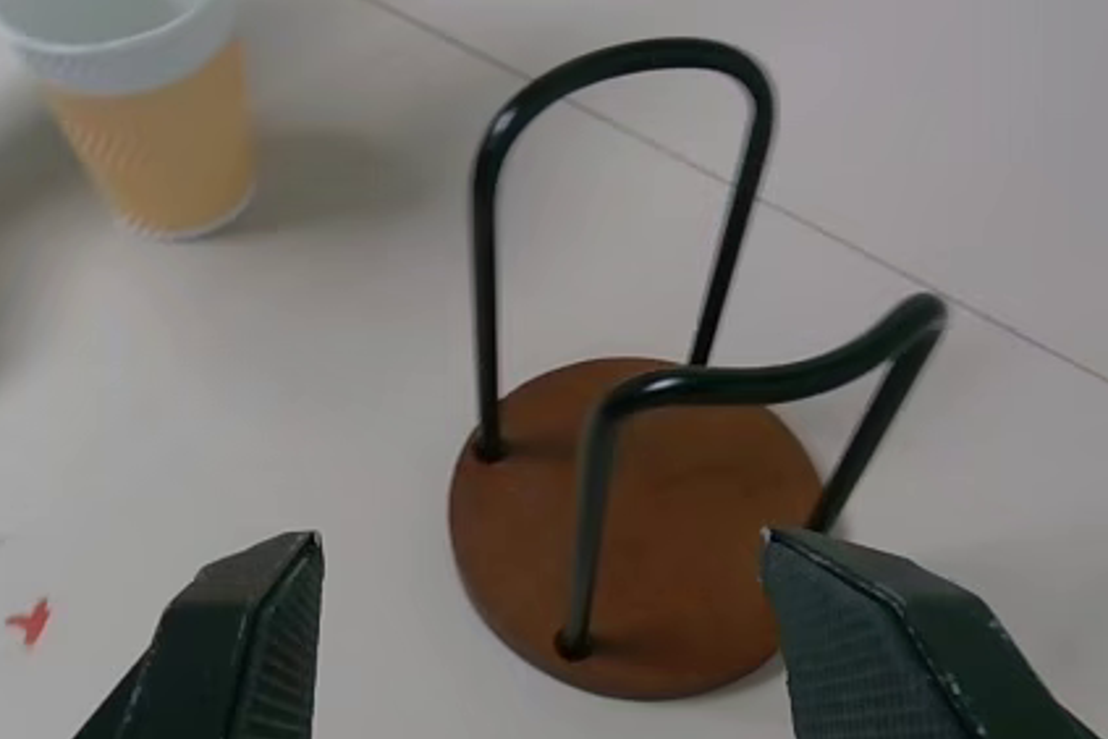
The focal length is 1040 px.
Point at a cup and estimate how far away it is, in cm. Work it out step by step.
Position in the image: (111, 3)
Edge pixels: (43, 85), (241, 65)
Apparent size = sqrt((241 - 43)**2 + (85 - 65)**2) = 199 px
Actual size ~ 5.9 cm
Distance from the camera = focal length * actual size / apparent size = 1040 * 5.9 / 199 = 30.8 cm
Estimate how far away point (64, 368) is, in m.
0.34
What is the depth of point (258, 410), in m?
0.32
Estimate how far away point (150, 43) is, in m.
0.29
